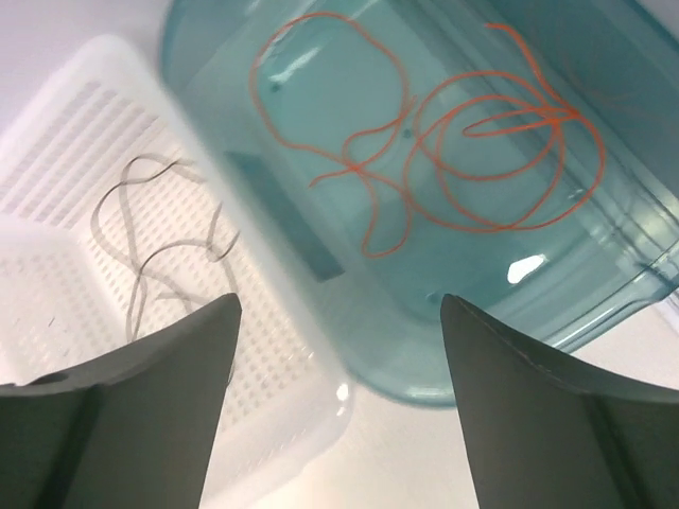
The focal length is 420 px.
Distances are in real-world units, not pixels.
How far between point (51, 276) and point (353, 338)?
1.116 ft

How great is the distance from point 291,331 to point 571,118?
28.0 cm

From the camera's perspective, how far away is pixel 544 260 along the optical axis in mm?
307

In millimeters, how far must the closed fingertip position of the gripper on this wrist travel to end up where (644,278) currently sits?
175

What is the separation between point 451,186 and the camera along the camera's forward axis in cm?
33.2

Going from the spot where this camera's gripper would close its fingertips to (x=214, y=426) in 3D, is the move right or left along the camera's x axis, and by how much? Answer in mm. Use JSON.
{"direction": "left", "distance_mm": 36}

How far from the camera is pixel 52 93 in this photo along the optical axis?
34.2 cm

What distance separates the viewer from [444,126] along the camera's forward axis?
13.24 inches

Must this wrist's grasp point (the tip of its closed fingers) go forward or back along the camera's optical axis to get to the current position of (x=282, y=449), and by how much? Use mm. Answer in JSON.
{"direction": "forward", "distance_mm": 118}

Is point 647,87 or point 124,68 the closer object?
point 647,87

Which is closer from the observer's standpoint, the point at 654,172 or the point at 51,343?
the point at 654,172

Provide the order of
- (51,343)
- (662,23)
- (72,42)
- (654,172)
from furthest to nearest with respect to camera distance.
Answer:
1. (51,343)
2. (72,42)
3. (654,172)
4. (662,23)

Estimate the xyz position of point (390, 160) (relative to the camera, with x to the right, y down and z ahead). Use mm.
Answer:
(43, -81, 349)

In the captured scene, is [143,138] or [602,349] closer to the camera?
[602,349]

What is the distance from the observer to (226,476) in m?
0.293

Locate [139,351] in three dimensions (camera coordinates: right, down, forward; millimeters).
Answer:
(-44, 21, 91)

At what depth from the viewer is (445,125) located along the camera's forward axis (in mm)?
336

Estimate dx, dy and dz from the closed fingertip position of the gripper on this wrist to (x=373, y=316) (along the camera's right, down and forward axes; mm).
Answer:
(30, 33, 203)

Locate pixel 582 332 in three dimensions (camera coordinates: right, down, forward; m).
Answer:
(0.135, 0.042, 0.227)

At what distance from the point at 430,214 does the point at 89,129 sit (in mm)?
316

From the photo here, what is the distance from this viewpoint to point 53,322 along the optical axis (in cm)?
39.4

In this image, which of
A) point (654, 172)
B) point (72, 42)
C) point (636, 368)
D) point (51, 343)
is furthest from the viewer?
point (51, 343)

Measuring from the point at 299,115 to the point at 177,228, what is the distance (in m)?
0.167

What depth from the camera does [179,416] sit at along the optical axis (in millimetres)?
95

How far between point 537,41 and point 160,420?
1.097 feet

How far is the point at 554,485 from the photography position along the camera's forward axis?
72mm

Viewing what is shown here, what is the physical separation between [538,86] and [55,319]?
0.473m
